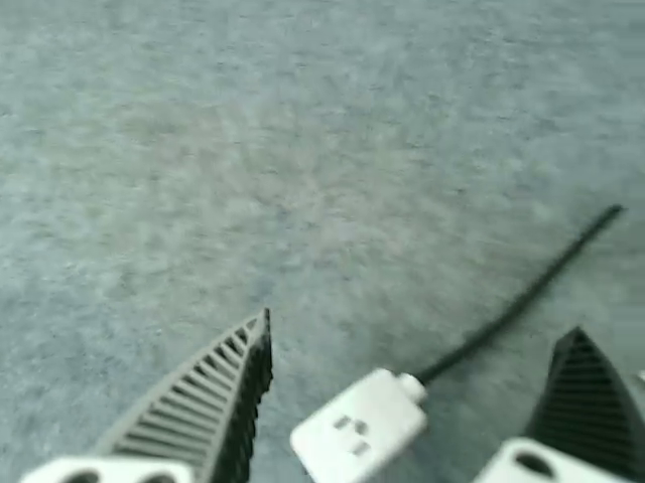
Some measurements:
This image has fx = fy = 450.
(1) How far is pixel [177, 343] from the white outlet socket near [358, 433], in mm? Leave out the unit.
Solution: 97
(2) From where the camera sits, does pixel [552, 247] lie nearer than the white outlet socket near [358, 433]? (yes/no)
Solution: no
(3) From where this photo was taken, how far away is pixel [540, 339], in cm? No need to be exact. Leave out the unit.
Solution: 21
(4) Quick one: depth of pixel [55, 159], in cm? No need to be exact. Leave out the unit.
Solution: 27
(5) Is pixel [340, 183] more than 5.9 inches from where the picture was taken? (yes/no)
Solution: yes
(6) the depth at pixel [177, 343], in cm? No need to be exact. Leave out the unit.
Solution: 22
